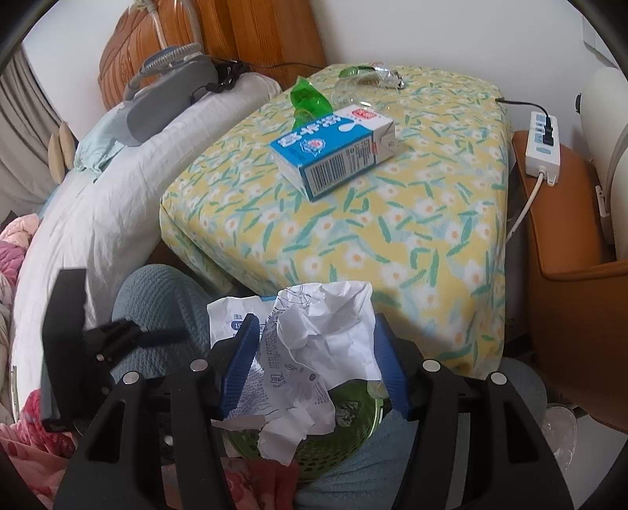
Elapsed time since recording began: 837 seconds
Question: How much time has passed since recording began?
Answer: 837 seconds

Question: Could you tell me how far apart point [475, 287] and the point at [307, 98] really are (centimetres)? A rough figure will do.
Answer: 28

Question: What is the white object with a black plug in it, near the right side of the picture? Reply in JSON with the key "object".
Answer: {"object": "power strip"}

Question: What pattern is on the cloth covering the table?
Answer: White flowers and green leaves

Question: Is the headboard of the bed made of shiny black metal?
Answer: No, the headboard is brown and looks like wood.

